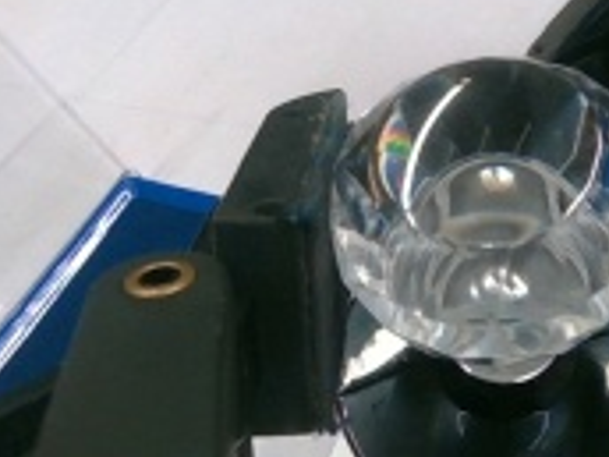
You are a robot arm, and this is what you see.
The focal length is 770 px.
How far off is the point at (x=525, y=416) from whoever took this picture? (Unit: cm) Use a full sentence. From the lens, the point at (x=525, y=416) is about 10.0 centimeters away.
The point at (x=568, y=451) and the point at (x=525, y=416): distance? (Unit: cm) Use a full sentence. A straight line from the point at (x=568, y=451) to the point at (x=525, y=416) would be 0.7 centimeters long.
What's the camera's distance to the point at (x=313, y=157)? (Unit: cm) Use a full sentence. Seen from the camera, the point at (x=313, y=157) lies at a depth of 9.1 centimeters.
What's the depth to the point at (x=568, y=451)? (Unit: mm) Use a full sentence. The range from the camera to the point at (x=568, y=451) is 98 millimeters.
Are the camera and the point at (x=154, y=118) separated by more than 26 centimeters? Yes.
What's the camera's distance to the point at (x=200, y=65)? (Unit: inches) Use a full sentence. From the lens, the point at (x=200, y=65) is about 14.8 inches away.
